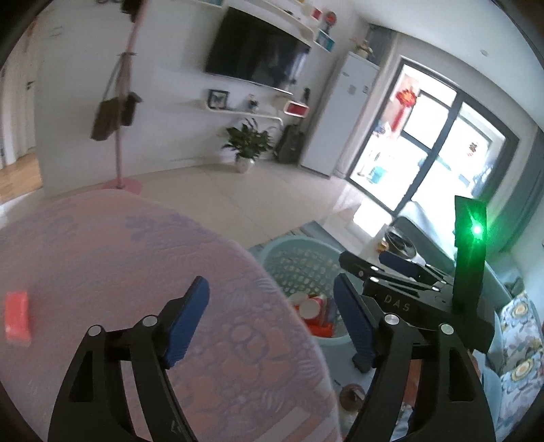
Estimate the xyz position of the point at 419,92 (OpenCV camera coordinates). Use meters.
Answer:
(2.851, -2.566, 2.691)

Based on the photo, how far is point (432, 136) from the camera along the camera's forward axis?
9.265 feet

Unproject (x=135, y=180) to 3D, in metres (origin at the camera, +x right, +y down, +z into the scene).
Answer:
(-1.086, -0.353, 1.386)

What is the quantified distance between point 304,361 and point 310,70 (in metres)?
2.618

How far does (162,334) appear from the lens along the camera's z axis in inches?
2.51

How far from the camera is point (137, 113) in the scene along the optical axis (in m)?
1.149

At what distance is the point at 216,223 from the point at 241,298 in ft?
3.954

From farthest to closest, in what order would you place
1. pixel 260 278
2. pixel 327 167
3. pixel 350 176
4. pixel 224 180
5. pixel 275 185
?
1. pixel 350 176
2. pixel 327 167
3. pixel 275 185
4. pixel 224 180
5. pixel 260 278

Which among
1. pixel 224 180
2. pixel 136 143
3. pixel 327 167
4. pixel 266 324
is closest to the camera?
pixel 266 324

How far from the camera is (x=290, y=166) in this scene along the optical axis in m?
2.603

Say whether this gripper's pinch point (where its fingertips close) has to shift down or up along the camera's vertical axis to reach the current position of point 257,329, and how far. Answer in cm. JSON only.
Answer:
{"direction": "down", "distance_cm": 7.9}

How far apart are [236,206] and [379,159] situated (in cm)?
324.1

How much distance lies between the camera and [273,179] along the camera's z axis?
2.159 metres

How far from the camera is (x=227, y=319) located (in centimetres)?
20.5

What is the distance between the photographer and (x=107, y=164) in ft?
3.909

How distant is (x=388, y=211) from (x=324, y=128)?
4.912 ft

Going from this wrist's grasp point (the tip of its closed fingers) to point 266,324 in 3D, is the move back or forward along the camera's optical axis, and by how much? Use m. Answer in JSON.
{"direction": "forward", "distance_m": 0.086}

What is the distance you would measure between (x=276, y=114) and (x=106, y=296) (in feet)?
7.706

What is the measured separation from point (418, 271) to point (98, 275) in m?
0.377

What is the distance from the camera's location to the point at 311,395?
0.528ft

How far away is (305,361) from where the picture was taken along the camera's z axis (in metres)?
0.193

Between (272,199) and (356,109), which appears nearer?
(272,199)

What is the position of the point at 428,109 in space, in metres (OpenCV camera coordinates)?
(2.991, -2.196, 2.705)

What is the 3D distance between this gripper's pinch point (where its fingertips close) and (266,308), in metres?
0.120

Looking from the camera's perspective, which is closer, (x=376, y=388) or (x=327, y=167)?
(x=376, y=388)

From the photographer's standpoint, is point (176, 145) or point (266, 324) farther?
point (176, 145)

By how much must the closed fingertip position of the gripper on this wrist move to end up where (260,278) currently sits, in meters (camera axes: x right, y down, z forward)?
(-0.015, 0.035, 0.132)
